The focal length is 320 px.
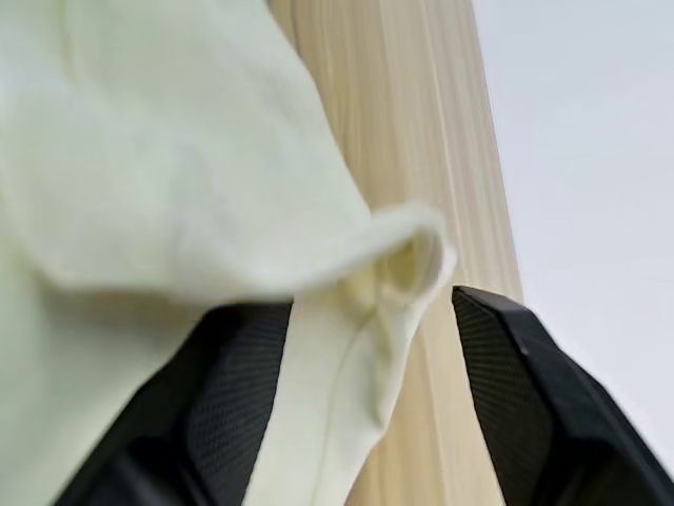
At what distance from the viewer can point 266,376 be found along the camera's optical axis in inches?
3.01

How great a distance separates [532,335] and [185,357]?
6.8 cm

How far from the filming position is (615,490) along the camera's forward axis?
48 mm

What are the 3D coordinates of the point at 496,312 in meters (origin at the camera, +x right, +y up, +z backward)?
(0.034, -0.009, -0.070)

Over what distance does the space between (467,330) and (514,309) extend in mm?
19

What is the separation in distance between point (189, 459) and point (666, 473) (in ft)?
0.242

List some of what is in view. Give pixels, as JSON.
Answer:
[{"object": "T-shirt", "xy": [400, 253]}]

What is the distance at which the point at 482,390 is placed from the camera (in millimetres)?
78

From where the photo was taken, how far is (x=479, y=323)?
7.8 centimetres

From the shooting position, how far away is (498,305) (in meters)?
0.075

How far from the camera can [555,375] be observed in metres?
0.058

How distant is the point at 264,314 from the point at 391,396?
0.083m

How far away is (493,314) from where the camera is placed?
0.071 m

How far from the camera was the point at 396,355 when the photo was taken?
136 mm

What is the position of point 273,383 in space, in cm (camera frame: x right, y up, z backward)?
(-1.8, -2.8, -8.0)
